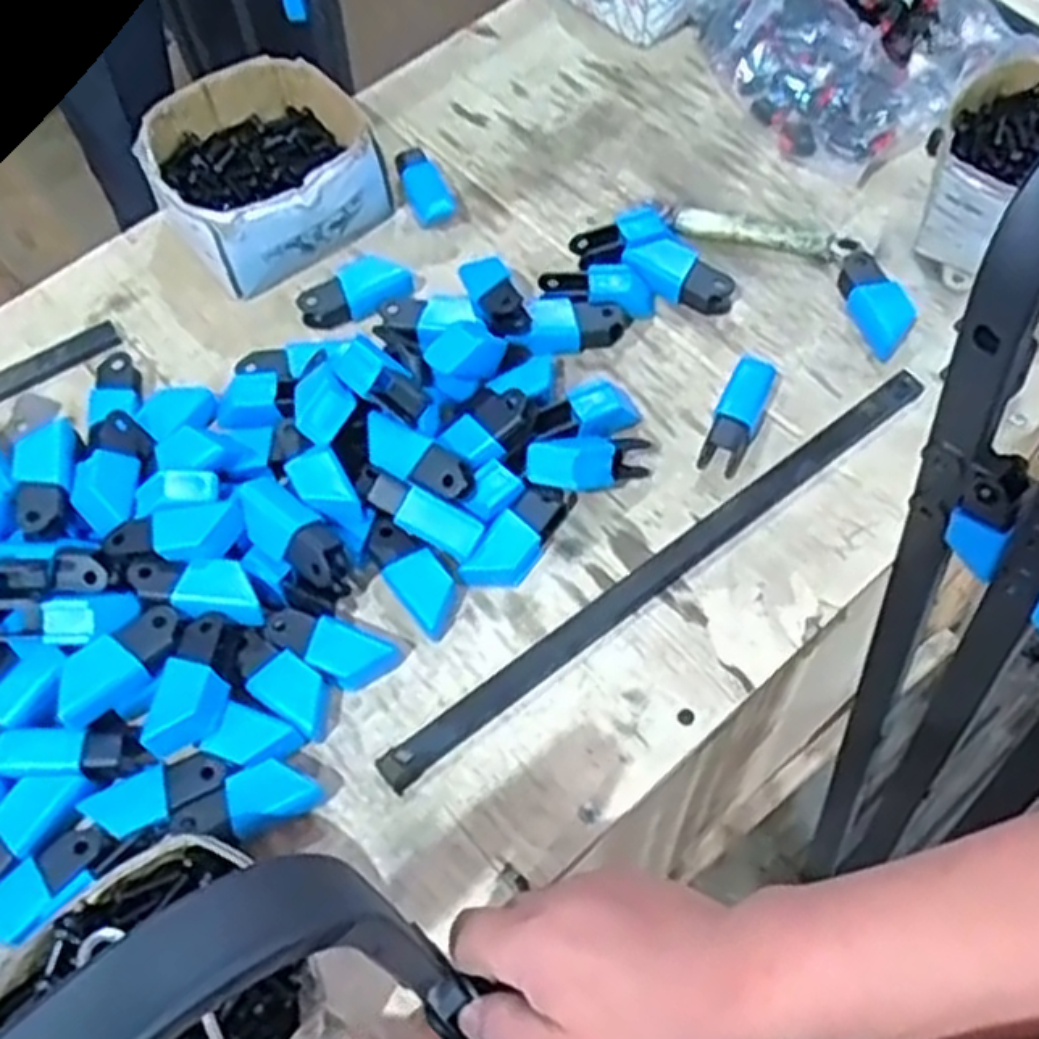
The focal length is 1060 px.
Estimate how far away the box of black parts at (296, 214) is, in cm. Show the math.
Endpoints: (170, 221), (364, 111)
Physical size ≈ 17.7 cm
Size in the image = sqrt((364 - 170)^2 + (221 - 111)^2) = 223 px
Depth = focal length * physical size / size in the image = 1060 * 17.7 / 223 = 84.1 cm
